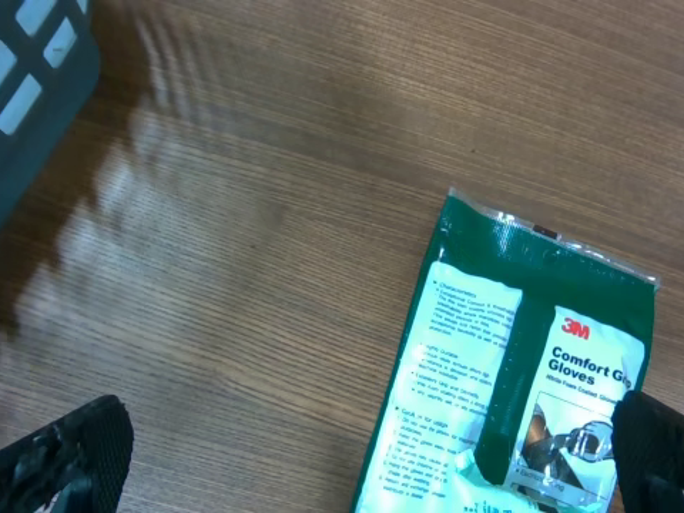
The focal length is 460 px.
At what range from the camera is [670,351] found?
0.258 m

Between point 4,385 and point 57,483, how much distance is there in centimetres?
20.0

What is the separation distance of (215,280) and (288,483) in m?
0.110

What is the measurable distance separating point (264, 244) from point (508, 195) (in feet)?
0.481

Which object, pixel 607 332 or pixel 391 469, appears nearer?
pixel 391 469

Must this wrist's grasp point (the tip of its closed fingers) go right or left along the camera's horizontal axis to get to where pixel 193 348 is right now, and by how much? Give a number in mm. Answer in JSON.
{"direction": "left", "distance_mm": 81}

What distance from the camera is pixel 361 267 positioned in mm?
258

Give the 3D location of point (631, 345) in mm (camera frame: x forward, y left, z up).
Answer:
(242, -159, -49)

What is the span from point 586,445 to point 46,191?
31.2cm

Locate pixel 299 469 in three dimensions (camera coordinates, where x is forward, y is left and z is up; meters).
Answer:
(0.232, 0.021, -0.106)

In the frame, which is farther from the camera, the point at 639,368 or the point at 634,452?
the point at 639,368

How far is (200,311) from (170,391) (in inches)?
1.64

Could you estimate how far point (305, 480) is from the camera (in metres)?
0.231

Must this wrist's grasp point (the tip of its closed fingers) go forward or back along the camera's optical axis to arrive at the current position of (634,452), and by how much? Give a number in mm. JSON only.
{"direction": "back", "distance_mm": 18}

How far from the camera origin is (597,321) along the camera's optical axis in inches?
9.54

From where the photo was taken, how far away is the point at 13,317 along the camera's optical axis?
9.44 inches

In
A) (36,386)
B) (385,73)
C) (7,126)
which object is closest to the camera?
(7,126)

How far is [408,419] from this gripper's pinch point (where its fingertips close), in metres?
0.138

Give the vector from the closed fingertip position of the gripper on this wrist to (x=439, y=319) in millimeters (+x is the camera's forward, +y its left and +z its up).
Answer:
(143, -45, 1)

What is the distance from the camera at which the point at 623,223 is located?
27.5cm

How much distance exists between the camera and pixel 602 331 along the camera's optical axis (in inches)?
9.49

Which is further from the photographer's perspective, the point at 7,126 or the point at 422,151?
the point at 422,151

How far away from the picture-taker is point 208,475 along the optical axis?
0.750ft

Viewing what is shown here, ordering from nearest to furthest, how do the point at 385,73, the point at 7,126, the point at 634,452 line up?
the point at 634,452
the point at 7,126
the point at 385,73

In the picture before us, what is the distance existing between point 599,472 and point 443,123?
21.1 cm

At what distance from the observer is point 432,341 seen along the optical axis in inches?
9.21

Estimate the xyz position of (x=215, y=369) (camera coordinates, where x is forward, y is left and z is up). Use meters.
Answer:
(0.240, 0.064, -0.058)
